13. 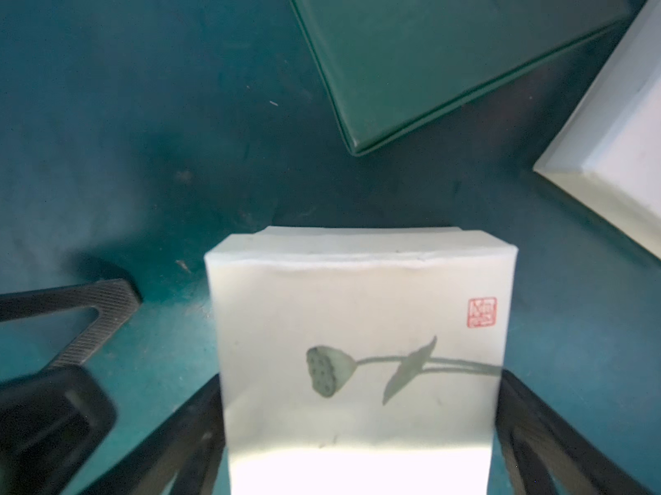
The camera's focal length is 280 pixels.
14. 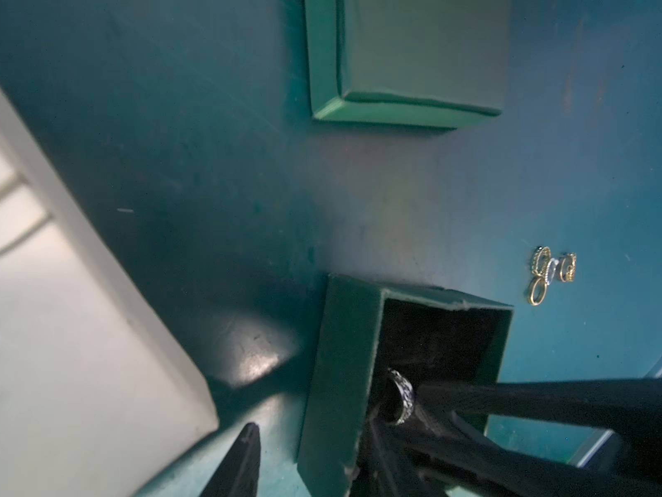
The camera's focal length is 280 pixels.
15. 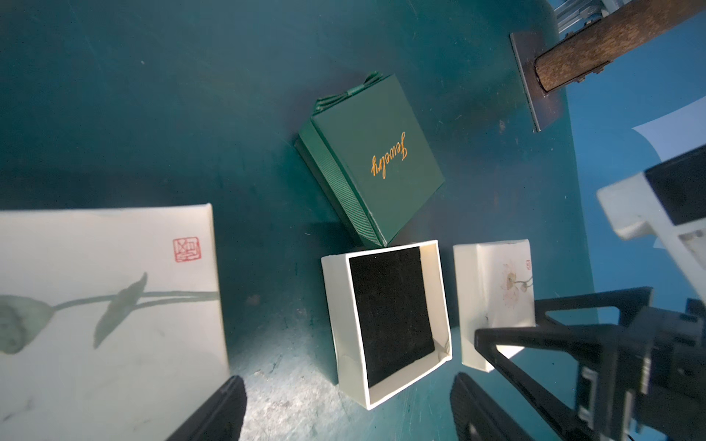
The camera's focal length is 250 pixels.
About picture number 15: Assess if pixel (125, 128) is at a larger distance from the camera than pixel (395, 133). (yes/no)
no
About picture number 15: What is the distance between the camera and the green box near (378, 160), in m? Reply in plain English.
0.156 m.
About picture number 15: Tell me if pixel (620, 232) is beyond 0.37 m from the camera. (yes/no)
no
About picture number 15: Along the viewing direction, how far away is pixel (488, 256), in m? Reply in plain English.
Maybe 0.188 m.
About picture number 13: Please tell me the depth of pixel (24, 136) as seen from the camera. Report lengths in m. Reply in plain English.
Estimated at 0.136 m.
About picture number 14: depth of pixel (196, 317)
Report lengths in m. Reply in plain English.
0.087 m.
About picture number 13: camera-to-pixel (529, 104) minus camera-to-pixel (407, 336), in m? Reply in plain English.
0.025 m more distance.
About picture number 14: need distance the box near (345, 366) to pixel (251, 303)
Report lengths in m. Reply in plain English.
Around 0.040 m, point to point.
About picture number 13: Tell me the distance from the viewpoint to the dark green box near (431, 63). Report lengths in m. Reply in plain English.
About 0.077 m.
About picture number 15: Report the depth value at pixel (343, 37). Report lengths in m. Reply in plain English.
Close to 0.194 m.
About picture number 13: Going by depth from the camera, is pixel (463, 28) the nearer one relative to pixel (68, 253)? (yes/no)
yes
